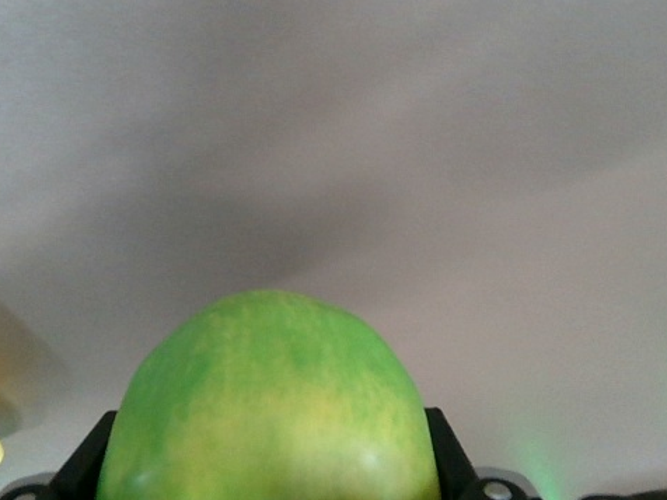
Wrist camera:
<question>Depth of the spot at pixel (407, 23) from the viewer?</question>
<answer>about 211 millimetres</answer>
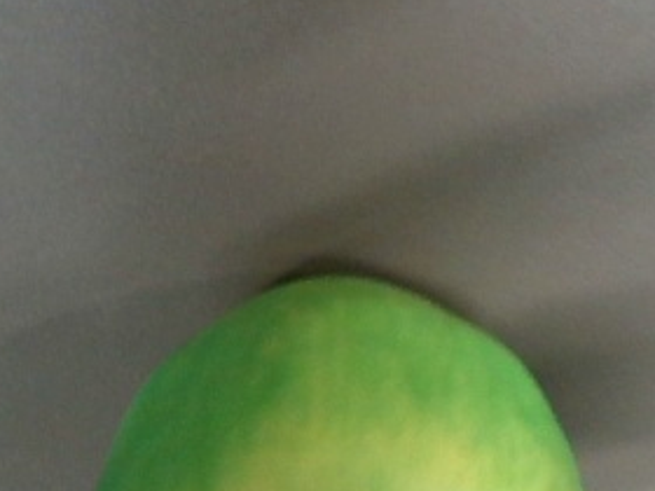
<question>Depth of the spot at pixel (239, 370) from the viewer?</question>
<answer>about 133 millimetres</answer>
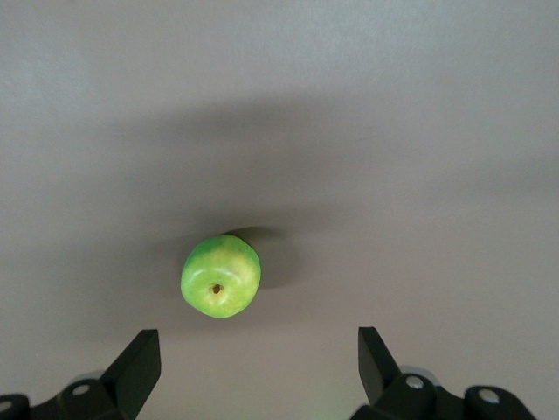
<question>Depth of the spot at pixel (134, 366) from the viewer?</question>
<answer>about 123 millimetres</answer>
